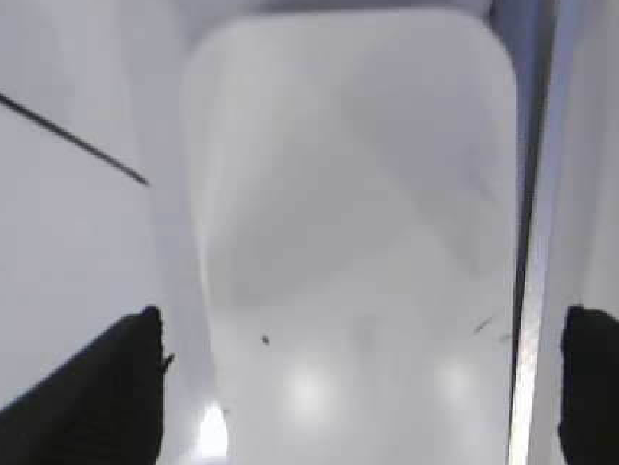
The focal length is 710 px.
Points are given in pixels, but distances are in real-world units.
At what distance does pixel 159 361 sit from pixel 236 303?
0.025 meters

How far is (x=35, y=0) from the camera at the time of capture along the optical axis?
0.489 feet

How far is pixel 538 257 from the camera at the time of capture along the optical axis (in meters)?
0.180

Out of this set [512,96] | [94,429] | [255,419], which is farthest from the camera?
[255,419]

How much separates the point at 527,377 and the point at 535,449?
0.098 ft

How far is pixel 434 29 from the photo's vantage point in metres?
0.126

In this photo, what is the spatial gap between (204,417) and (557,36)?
131mm

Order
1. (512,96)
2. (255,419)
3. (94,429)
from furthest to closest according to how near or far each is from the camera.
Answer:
1. (255,419)
2. (512,96)
3. (94,429)

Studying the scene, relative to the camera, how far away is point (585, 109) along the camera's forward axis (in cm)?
16.3

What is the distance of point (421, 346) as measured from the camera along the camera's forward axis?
5.68 inches

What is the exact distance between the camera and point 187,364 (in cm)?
18.7

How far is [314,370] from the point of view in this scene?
147 mm

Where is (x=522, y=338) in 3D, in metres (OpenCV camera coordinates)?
(0.058, 0.029, 0.190)

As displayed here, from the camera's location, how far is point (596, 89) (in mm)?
161

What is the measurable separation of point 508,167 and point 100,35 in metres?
0.088

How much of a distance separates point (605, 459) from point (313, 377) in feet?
0.208

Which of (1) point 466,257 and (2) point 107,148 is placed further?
(2) point 107,148

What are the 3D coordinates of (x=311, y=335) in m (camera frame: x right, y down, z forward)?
(0.001, 0.021, 0.144)

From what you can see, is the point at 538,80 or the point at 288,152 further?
the point at 538,80

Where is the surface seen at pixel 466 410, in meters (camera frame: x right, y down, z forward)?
(0.034, 0.038, 0.151)

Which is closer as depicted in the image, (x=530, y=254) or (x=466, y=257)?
(x=466, y=257)

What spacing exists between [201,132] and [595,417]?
3.21 inches

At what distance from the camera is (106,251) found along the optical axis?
17.3cm
